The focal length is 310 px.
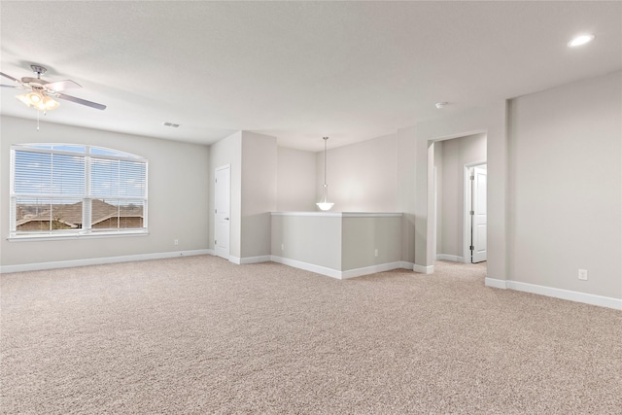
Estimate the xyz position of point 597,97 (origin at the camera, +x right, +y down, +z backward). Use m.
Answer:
(3.23, -1.24, -3.47)

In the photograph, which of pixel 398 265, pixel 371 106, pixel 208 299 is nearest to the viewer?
pixel 208 299

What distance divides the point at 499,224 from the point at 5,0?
17.8 feet

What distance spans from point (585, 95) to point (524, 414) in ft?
12.1

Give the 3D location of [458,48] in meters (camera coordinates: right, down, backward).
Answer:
(1.36, -1.47, -2.84)

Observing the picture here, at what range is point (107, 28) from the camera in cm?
253

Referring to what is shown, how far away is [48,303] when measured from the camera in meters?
3.46

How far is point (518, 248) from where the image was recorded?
161 inches

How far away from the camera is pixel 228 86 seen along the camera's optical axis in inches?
148

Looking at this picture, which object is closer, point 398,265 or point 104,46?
point 104,46

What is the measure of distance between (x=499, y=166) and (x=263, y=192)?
413cm

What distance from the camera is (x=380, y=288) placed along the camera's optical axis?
420 cm

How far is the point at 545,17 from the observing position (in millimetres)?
2363

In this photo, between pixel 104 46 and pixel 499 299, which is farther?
pixel 499 299

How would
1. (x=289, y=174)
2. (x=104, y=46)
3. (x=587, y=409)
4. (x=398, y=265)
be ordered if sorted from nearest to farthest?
(x=587, y=409), (x=104, y=46), (x=398, y=265), (x=289, y=174)

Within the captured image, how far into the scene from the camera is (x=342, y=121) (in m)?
5.22

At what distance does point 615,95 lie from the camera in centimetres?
336

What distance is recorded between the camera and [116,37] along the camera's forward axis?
104 inches

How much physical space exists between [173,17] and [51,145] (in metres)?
4.72

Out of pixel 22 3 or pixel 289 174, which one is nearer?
pixel 22 3

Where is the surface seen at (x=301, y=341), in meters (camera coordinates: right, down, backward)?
(-0.08, 1.09, -2.51)

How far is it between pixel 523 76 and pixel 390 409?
365cm

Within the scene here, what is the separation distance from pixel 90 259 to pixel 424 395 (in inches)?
247
